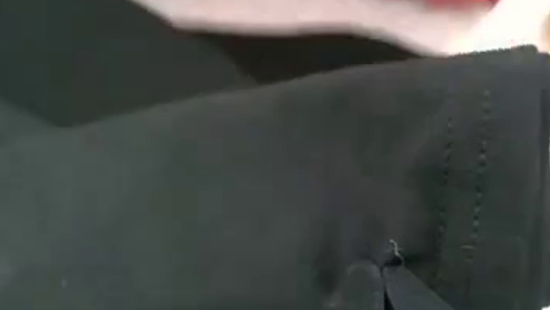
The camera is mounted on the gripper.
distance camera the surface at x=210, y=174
0.180 meters.
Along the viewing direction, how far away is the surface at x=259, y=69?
0.327 meters or so.
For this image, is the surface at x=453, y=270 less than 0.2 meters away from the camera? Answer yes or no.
yes
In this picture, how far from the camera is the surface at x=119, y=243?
Around 0.191 meters.
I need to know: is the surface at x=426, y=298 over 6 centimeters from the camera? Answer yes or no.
yes
